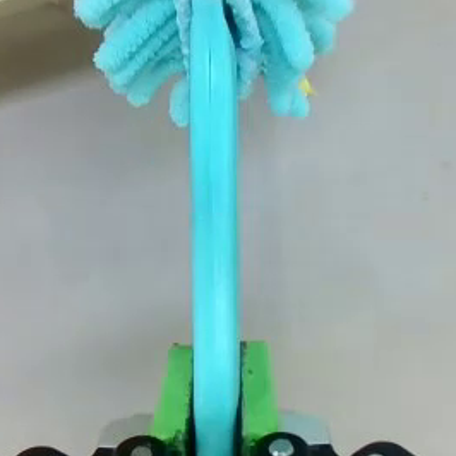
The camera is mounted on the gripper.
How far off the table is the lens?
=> The camera is at 38.0 cm.
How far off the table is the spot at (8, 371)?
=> Its height is 0.0 cm.
